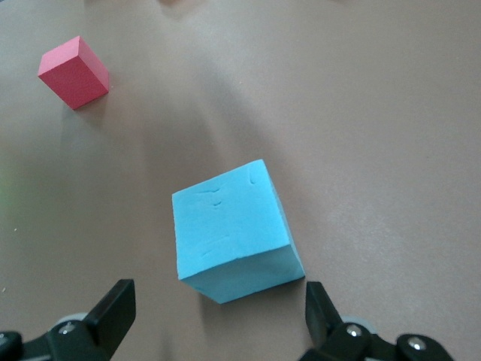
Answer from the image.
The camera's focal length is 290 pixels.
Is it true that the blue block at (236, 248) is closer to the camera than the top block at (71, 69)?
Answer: Yes.
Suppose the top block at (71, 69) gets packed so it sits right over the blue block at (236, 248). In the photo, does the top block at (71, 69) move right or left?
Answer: Right.
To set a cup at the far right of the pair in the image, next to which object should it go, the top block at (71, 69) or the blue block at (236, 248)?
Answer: The blue block.
